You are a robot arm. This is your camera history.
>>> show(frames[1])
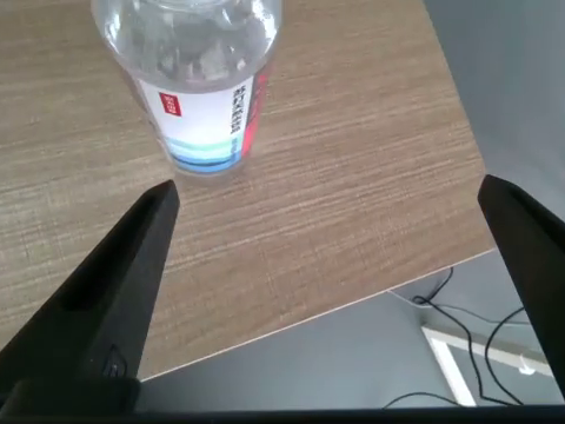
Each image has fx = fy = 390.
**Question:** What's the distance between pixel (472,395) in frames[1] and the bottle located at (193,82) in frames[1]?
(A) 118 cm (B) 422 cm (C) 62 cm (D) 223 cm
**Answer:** A

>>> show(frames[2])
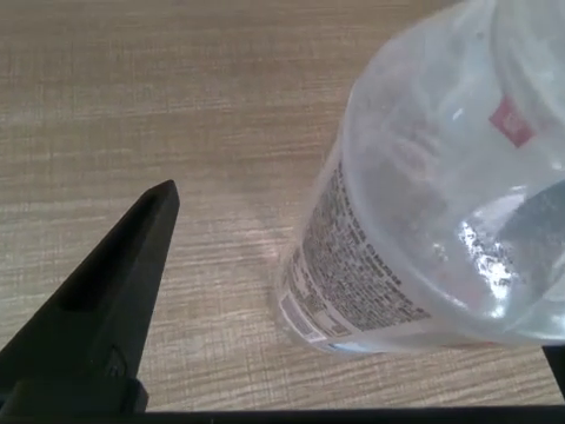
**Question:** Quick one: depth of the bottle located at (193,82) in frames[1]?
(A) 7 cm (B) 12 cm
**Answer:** B

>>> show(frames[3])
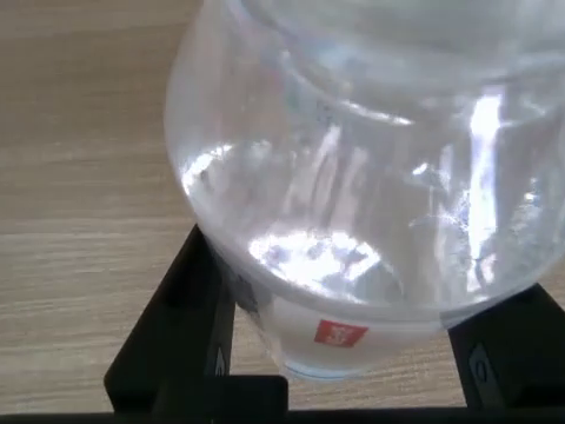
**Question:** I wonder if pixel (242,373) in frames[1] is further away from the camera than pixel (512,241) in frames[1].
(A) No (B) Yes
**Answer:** B

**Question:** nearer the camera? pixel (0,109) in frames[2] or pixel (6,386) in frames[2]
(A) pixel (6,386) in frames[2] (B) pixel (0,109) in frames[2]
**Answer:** A

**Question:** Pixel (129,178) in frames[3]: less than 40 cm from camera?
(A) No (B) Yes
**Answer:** B

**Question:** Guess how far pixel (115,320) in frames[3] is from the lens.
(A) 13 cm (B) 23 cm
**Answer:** B

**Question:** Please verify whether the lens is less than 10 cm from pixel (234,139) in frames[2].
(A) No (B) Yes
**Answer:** A

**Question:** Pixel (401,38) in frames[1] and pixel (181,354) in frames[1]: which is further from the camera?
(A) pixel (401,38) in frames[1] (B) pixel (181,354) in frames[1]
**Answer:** A

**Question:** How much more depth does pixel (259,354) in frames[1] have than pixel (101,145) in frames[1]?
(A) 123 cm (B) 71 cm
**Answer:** B

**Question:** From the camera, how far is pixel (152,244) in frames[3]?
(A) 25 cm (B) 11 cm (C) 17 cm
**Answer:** A

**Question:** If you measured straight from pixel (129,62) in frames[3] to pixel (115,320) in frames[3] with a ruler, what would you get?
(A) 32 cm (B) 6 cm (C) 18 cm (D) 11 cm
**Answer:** C

